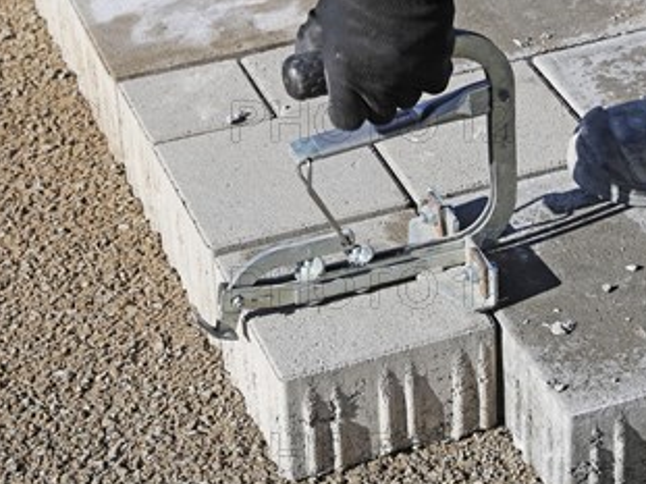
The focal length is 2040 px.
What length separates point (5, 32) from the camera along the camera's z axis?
469 cm

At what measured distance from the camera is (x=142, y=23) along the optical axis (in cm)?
425

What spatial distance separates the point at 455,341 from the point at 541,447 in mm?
217

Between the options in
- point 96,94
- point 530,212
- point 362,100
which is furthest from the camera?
point 96,94

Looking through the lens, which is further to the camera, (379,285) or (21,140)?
(21,140)

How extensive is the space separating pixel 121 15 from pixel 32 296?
0.74 metres

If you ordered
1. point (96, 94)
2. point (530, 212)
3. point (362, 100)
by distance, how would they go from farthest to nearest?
point (96, 94) → point (530, 212) → point (362, 100)

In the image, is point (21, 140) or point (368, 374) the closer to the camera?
point (368, 374)

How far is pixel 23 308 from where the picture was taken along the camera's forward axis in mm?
3797

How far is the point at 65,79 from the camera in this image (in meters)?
4.50

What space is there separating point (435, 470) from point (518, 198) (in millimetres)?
542

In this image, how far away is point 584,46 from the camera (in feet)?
13.3

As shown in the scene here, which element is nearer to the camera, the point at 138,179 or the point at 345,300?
the point at 345,300

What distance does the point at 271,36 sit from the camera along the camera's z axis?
4.18m

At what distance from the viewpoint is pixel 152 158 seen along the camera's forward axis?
3.86 meters

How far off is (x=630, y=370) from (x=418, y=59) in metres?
0.64

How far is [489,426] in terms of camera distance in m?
3.42

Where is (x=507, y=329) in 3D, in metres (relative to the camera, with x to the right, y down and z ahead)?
(0.30, 0.14, 3.30)

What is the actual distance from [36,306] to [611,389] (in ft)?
3.85

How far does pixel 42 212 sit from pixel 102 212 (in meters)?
0.12

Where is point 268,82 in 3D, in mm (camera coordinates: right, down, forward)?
(-107, -316, 4031)

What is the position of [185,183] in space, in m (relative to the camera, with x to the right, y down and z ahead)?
(-0.25, -0.11, 3.71)

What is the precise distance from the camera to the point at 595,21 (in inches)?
163
